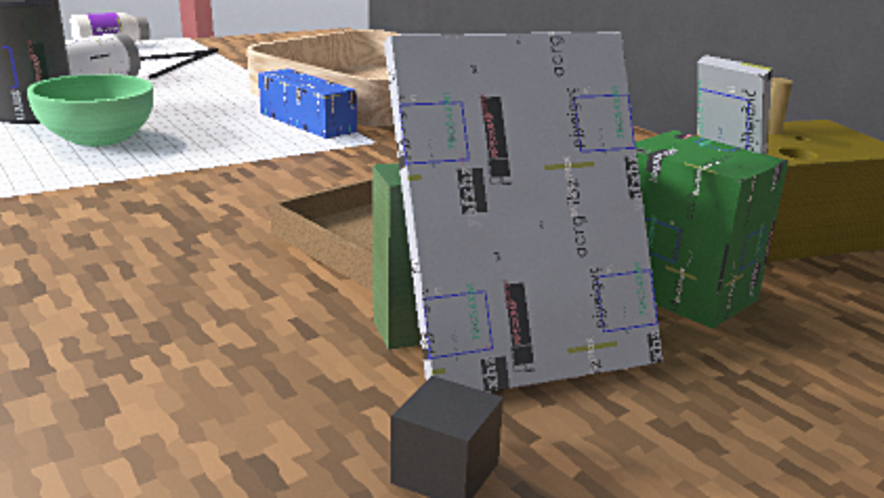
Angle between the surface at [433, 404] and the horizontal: 0 degrees
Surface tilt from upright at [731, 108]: 19 degrees
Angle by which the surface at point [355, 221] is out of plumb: 90 degrees
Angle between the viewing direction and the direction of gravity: 66 degrees
